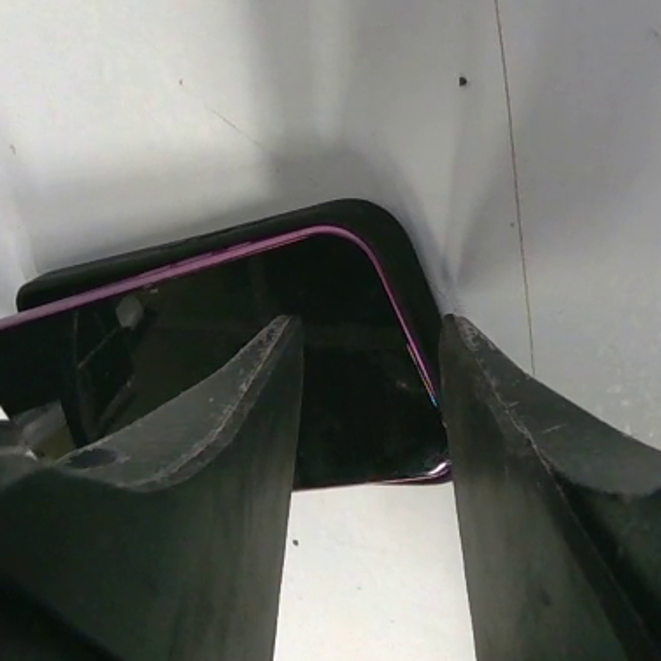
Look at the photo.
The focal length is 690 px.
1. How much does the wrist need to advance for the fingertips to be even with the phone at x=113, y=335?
The phone at x=113, y=335 is 2.7cm ahead.
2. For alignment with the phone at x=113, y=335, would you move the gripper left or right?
Left.
